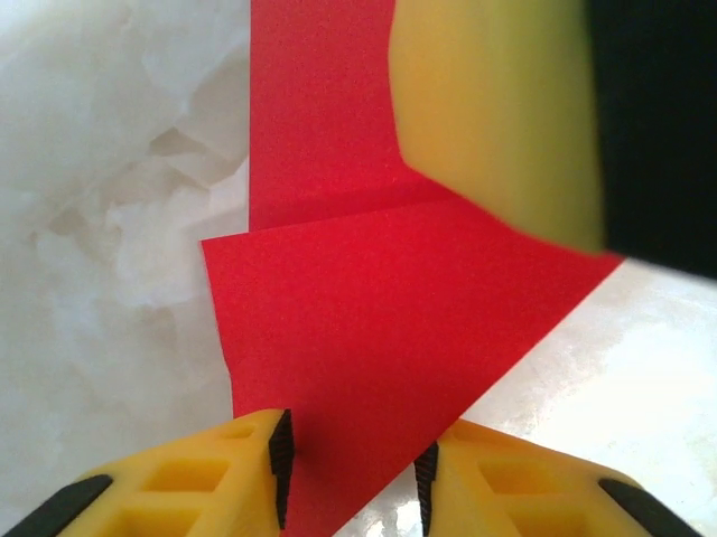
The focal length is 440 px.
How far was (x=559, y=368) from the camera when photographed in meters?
0.11

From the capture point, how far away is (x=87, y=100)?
12.1cm

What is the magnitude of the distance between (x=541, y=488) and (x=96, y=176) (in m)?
0.13

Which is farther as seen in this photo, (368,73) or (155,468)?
(368,73)

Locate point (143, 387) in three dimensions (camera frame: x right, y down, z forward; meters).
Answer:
(-0.056, 0.031, 0.119)

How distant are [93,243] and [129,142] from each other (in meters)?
0.03

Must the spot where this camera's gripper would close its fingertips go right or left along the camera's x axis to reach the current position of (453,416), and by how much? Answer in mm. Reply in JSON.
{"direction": "right", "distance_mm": 19}

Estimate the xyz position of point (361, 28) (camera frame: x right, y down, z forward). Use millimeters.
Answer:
(3, -63, 112)

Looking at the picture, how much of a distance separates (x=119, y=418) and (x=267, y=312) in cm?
5.3

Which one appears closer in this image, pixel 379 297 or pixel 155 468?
pixel 155 468

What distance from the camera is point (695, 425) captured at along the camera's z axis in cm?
10.8

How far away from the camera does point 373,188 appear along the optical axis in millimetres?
110

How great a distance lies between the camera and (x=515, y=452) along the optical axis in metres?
0.07

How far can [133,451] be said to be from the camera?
0.12 m

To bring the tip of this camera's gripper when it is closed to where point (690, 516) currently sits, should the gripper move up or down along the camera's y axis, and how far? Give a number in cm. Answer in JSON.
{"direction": "down", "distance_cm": 2.6}

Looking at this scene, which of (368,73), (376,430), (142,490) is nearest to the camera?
(142,490)

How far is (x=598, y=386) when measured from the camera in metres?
0.11

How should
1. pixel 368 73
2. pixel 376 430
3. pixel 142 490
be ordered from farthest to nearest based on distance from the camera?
1. pixel 368 73
2. pixel 376 430
3. pixel 142 490

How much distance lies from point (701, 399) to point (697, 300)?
0.03 metres

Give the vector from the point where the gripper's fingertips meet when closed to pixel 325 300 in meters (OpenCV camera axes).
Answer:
(-0.007, -0.028, 0.009)

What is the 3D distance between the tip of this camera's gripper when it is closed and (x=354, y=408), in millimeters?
5

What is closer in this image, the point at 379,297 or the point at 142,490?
the point at 142,490

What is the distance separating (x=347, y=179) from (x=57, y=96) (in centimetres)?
8.6

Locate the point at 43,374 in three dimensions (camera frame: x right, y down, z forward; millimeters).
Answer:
(-86, 28, 122)

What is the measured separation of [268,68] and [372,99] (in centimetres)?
3.0

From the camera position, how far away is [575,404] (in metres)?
0.11

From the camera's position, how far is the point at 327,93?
0.11 meters
